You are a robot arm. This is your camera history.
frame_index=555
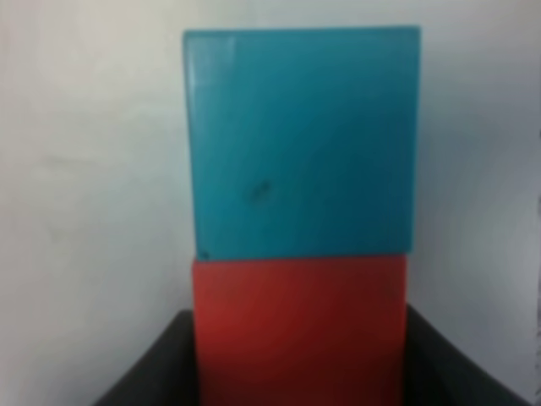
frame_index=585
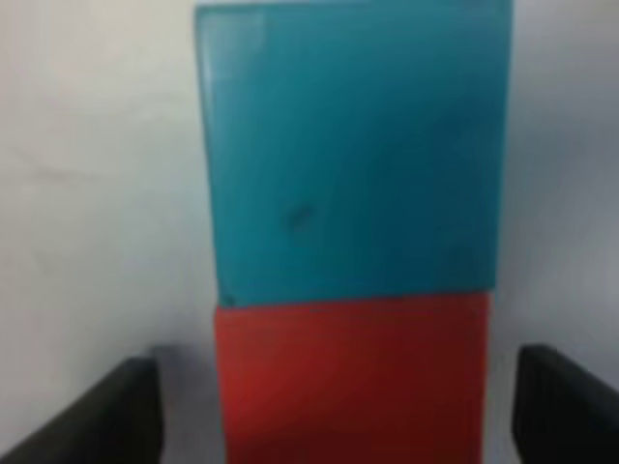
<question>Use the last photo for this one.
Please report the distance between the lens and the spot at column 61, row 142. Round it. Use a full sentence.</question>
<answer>The estimated depth of the spot at column 61, row 142 from the camera is 5 in.</answer>
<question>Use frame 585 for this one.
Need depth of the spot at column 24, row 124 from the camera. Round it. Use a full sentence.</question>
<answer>Along the camera's viewing axis, the spot at column 24, row 124 is 5 in out.</answer>
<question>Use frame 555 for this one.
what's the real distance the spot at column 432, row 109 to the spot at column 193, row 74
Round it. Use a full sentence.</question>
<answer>The spot at column 432, row 109 and the spot at column 193, row 74 sit about 3 in from each other.</answer>
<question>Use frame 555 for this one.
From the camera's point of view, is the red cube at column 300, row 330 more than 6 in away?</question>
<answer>No.</answer>
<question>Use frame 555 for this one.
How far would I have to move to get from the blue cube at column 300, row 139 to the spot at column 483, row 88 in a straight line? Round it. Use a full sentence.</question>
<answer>The estimated distance from the spot at column 483, row 88 to the blue cube at column 300, row 139 is 3 in.</answer>
